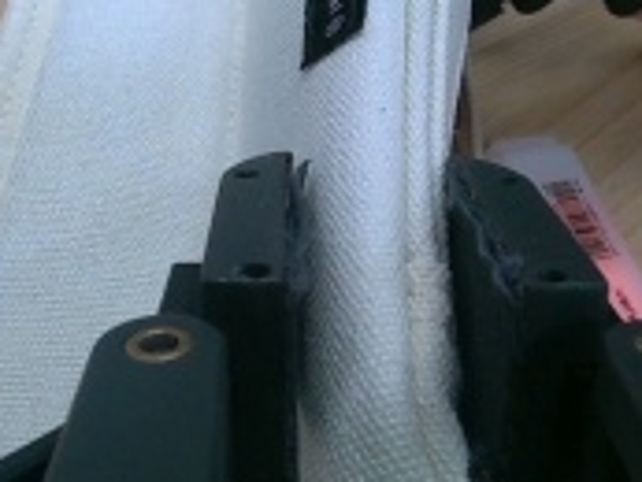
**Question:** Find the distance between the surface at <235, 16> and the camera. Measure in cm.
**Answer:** 20.3 cm.

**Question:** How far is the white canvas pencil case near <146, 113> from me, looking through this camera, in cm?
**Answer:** 18.8 cm.

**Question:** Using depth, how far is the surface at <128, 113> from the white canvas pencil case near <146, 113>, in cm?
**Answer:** 0.4 cm.

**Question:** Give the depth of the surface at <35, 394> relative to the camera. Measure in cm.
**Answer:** 15.1 cm.

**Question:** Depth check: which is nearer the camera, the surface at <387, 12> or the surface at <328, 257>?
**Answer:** The surface at <328, 257>.

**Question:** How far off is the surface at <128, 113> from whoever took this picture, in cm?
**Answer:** 18.8 cm.

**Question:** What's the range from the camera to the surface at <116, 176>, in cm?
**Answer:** 18.0 cm.

